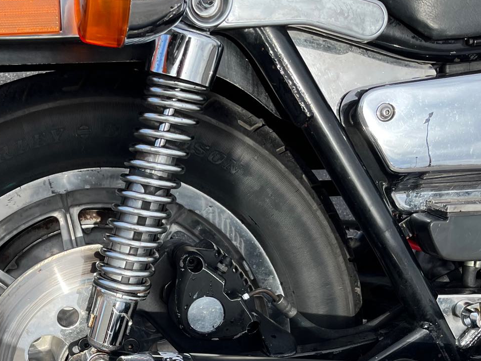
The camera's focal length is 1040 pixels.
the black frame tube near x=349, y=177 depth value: 1167 mm.
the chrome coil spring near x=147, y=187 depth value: 1107 mm.
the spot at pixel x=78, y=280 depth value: 1255 mm.
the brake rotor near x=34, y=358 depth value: 1274 mm.
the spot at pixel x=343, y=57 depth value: 1138 mm.
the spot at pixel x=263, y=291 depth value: 1245 mm.
